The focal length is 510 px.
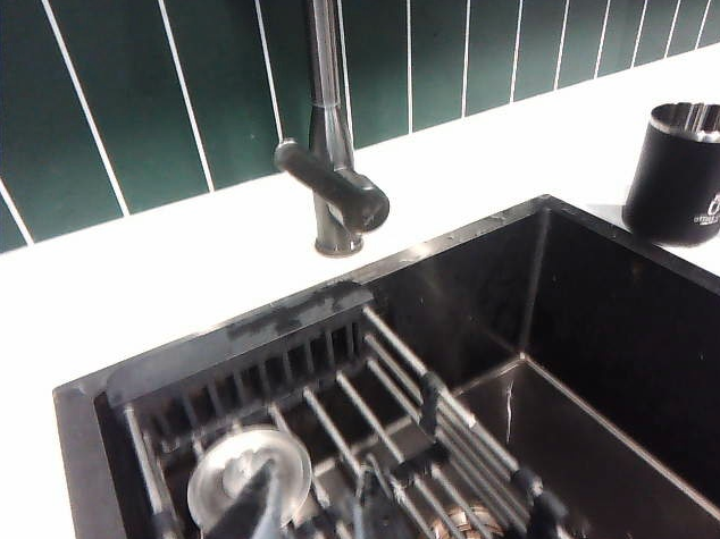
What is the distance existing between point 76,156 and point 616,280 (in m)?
0.486

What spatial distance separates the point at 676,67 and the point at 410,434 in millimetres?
713

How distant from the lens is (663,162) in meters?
0.442

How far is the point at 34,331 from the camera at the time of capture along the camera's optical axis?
16.85 inches

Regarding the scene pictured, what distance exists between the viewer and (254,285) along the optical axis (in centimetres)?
46.2

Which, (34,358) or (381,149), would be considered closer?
(34,358)

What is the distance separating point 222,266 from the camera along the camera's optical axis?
1.606 feet

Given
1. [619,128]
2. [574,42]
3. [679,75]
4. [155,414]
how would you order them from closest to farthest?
[155,414] → [574,42] → [619,128] → [679,75]

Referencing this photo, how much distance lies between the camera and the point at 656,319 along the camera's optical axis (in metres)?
0.464

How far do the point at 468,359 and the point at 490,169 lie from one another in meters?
0.234

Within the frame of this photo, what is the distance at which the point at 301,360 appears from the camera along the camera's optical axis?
426 millimetres

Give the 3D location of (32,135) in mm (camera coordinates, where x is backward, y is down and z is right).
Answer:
(-395, -101, -247)

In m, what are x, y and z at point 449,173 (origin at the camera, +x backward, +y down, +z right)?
(-0.633, -0.119, 0.110)

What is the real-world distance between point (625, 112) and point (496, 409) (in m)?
0.490

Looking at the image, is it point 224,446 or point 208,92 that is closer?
point 224,446

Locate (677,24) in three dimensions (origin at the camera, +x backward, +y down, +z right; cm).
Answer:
(-73.1, -35.2, 45.5)

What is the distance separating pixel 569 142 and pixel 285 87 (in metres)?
0.405

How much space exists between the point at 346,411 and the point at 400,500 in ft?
0.344

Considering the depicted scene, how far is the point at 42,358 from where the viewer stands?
0.402 m

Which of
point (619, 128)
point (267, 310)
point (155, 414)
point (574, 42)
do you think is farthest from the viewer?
point (619, 128)

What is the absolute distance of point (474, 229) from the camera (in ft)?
1.672

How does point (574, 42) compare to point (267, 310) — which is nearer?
point (267, 310)

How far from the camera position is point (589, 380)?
1.823 feet
